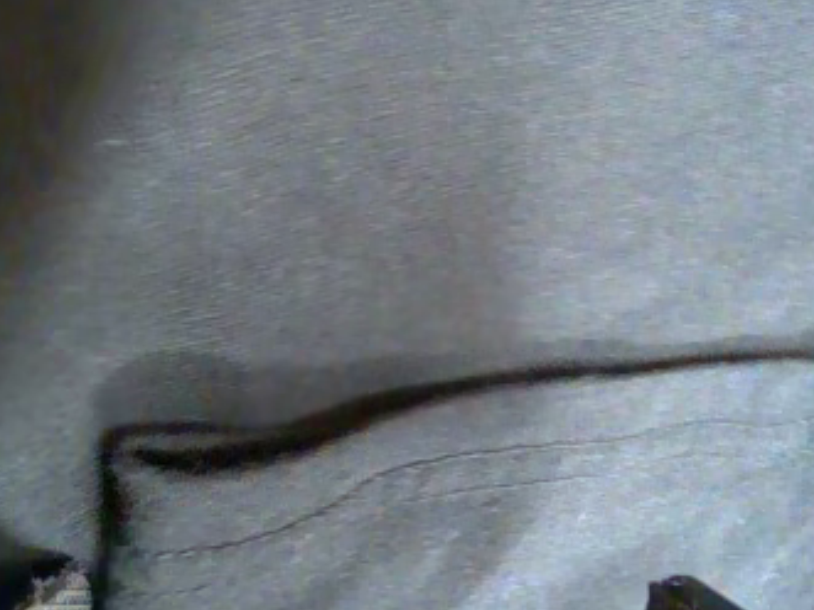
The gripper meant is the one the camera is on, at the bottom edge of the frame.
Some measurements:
In the wrist camera, up or down from the end effector centerline, how far is the dark fabric @ (311,185)?
up by 0.048 m
how far forward must the claw go to be level with the dark fabric @ (311,185)
0.010 m
Tell me the sideways offset of the dark fabric @ (311,185) relative to the end effector.
left by 0.005 m
